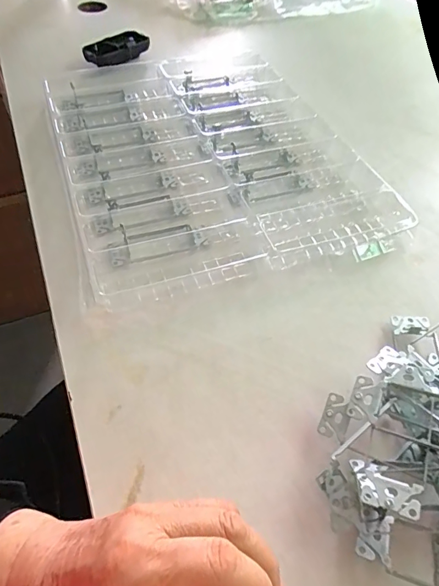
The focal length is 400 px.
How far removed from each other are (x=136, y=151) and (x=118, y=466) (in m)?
0.369

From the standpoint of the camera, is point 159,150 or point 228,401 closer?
point 228,401

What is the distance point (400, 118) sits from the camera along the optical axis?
613mm

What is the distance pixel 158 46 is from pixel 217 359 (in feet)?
1.907

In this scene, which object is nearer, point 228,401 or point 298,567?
point 298,567

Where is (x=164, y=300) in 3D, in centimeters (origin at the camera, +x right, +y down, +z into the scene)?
(-5.2, 0.8, 38.1)

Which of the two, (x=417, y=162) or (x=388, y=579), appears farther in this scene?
(x=417, y=162)

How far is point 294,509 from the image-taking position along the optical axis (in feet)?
0.913

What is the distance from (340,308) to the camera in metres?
0.384

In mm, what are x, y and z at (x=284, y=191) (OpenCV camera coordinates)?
(77, -121, 482)

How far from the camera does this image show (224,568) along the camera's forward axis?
0.194m

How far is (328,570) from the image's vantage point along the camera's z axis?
255 mm

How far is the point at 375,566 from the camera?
0.258m

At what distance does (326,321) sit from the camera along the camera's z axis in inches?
14.78

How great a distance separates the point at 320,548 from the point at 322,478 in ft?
0.137

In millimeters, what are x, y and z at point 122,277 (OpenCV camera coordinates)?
(-97, -15, 404)

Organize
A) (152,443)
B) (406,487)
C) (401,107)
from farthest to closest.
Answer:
1. (401,107)
2. (152,443)
3. (406,487)

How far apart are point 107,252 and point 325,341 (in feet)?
0.742

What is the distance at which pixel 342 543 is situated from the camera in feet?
0.862

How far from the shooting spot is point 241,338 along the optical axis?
1.194 feet

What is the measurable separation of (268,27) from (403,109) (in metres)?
0.339

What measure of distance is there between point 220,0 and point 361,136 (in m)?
0.474

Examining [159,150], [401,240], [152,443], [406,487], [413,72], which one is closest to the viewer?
[406,487]
